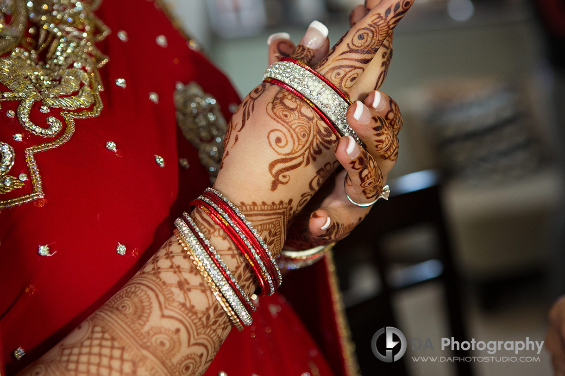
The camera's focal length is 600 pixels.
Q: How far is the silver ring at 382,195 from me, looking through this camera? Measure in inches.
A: 13.2
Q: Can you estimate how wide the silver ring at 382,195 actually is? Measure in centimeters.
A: 2.2
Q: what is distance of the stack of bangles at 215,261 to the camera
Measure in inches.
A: 11.0
